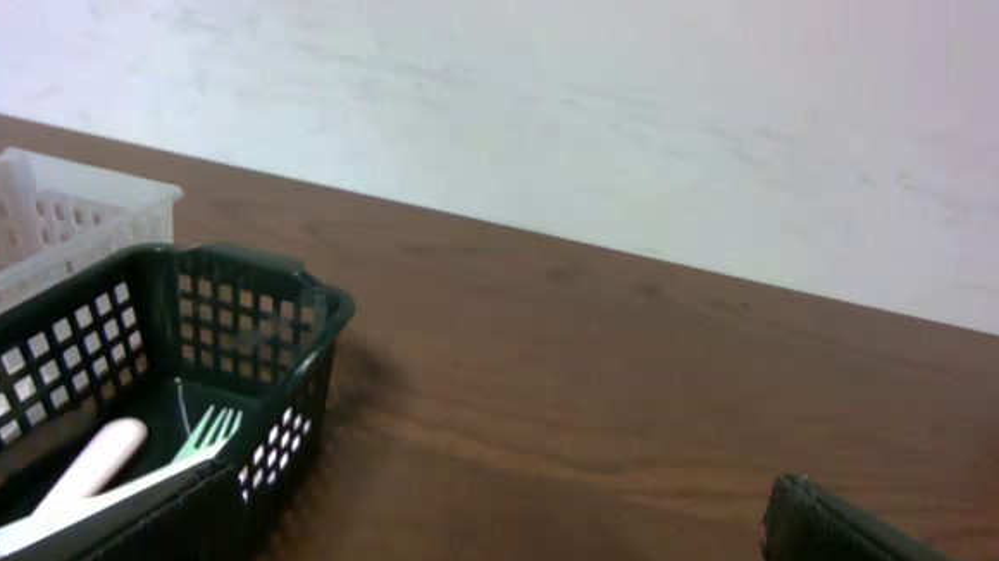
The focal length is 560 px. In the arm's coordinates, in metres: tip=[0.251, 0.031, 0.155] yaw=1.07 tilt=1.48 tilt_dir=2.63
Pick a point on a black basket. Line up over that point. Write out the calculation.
Black basket: at (143, 327)
Spot straight below the gripper: below the picture
Error right in the picture ≈ -0.183 m
Error up in the picture ≈ 0.191 m
Picture right, in the arm's axes = (cos(yaw), sin(yaw)) = (cos(1.07), sin(1.07)) = (0.480, 0.877)
Picture up, in the arm's axes = (-sin(yaw), cos(yaw)) = (-0.877, 0.480)
Move = error right × picture right + error up × picture up = -0.183 × (0.480, 0.877) + 0.191 × (-0.877, 0.480) = (-0.255, -0.069) m
Goal = tip + move = (0.251, 0.031) + (-0.255, -0.069) = (-0.004, -0.038) m
Distance to move = √((-0.255)² + (-0.069)²) = 0.264 m
Lined up before moving (within 0.02 m)? 0.264 ≥ 0.02, so no
